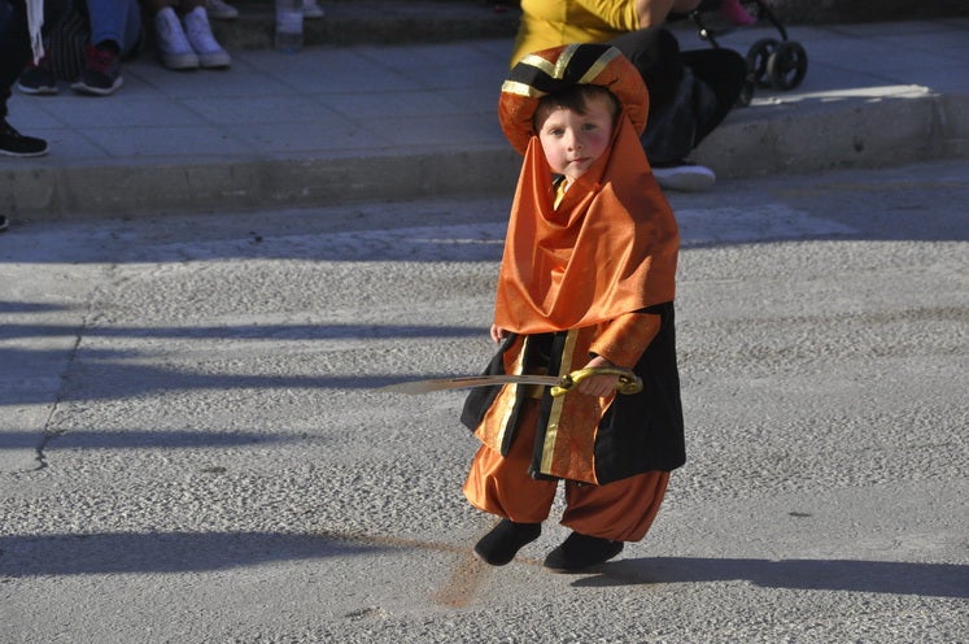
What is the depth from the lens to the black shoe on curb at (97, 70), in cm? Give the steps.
Opposite edges: (99, 44), (99, 96)
Real span across the line of sight ≈ 27.9 cm
Span in the image = 96 - 44 = 52 px
Focal length ≈ 3050 px
Depth = focal length × real span / span in the image = 3050 × 27.9 / 52 = 1636.4 cm
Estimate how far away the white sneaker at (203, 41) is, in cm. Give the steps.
Opposite edges: (191, 9), (221, 69)
Real span across the line of sight ≈ 39.1 cm
Span in the image = √((221 - 191)² + (69 - 9)²) = 67 px
Depth = focal length × real span / span in the image = 3050 × 39.1 / 67 = 1779.9 cm
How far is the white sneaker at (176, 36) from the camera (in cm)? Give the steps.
Opposite edges: (158, 10), (187, 70)
Real span across the line of sight ≈ 38.7 cm
Span in the image = √((187 - 158)² + (70 - 10)²) = 67 px
Depth = focal length × real span / span in the image = 3050 × 38.7 / 67 = 1761.7 cm
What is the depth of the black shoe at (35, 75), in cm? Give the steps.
Opposite edges: (16, 86), (58, 86)
Real span across the line of sight ≈ 22.3 cm
Span in the image = 58 - 16 = 42 px
Depth = focal length × real span / span in the image = 3050 × 22.3 / 42 = 1619.4 cm
